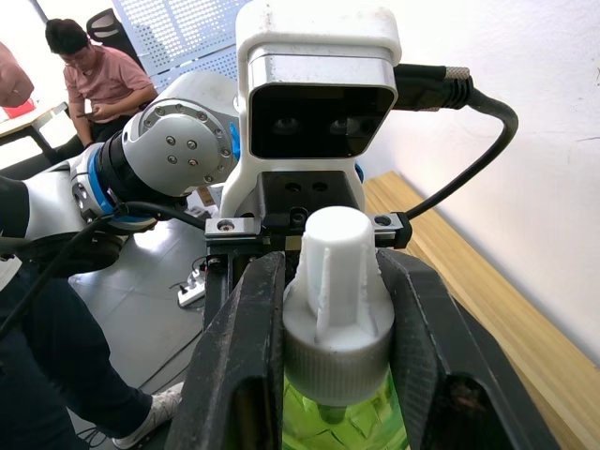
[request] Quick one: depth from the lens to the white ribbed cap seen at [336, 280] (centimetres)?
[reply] 7.3 centimetres
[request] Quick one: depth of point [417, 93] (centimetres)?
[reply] 12.4 centimetres
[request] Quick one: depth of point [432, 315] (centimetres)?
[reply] 6.6 centimetres
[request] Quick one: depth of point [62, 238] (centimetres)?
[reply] 25.4 centimetres
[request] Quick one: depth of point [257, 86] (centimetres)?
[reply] 9.8 centimetres
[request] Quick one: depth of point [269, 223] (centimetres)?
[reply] 12.9 centimetres
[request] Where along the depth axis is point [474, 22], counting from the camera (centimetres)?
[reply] 31.2 centimetres
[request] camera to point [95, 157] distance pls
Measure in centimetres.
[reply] 24.3 centimetres
